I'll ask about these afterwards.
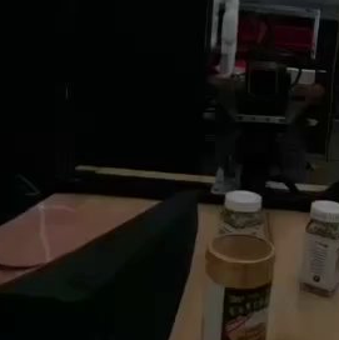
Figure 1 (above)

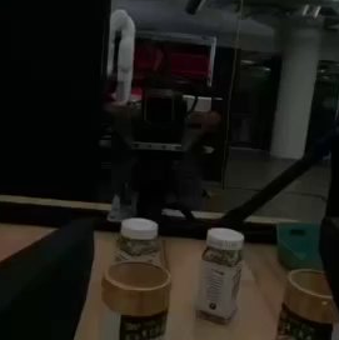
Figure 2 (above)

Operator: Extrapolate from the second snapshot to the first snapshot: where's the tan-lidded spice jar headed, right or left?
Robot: right
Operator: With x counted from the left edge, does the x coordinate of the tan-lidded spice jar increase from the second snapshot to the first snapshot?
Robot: yes
